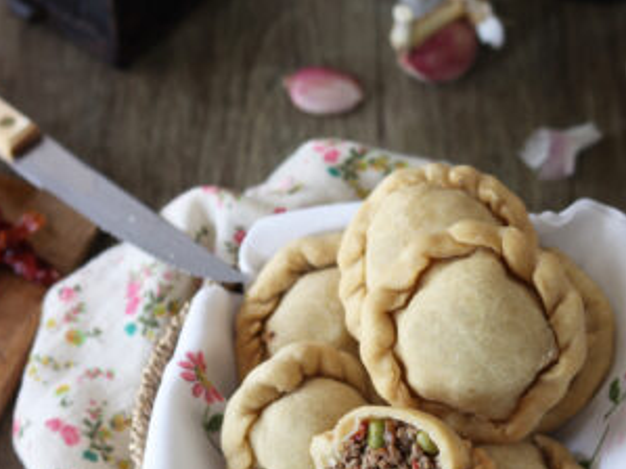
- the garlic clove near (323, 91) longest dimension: 45 millimetres
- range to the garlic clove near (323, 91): 1044 millimetres
